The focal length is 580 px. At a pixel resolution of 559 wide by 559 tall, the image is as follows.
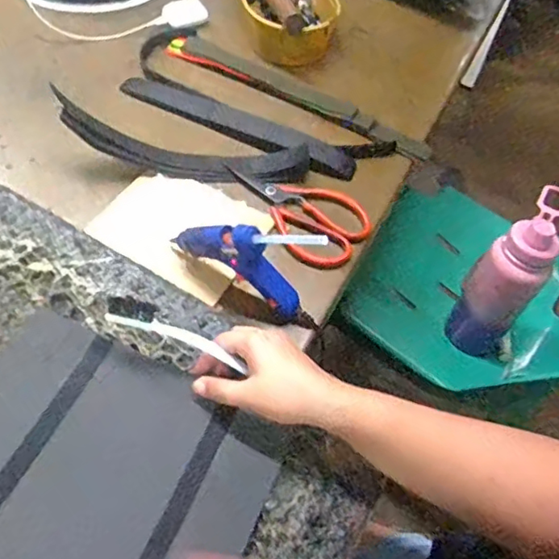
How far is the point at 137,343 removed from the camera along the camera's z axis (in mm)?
523

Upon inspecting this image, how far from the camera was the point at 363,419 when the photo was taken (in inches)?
17.36

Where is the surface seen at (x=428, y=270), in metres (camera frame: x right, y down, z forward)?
(0.262, -0.016, 1.006)

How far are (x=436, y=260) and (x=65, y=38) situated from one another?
689mm

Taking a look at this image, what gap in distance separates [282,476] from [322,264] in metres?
0.233

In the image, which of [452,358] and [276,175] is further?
[452,358]

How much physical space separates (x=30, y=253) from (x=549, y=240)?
63.0 cm

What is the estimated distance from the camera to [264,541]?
44.6 centimetres

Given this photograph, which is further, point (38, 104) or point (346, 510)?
point (38, 104)

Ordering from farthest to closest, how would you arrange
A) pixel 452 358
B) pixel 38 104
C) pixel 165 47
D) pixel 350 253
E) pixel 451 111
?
pixel 451 111
pixel 452 358
pixel 165 47
pixel 38 104
pixel 350 253

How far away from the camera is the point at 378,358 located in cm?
91.9

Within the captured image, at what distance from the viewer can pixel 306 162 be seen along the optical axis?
0.669 m

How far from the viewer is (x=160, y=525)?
43.9 cm

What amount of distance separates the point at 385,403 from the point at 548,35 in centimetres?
237.7

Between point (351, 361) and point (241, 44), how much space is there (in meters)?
0.518

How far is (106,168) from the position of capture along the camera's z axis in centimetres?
65.7

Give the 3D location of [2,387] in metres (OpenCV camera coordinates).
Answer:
(-0.233, 0.091, 0.491)

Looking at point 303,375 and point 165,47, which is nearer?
point 303,375

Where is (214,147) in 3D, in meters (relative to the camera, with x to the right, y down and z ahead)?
(-0.080, -0.162, 0.704)

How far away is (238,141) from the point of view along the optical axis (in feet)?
2.297

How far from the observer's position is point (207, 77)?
2.545ft

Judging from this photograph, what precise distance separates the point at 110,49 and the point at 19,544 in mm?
634

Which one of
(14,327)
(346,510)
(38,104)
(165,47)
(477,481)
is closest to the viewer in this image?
(477,481)
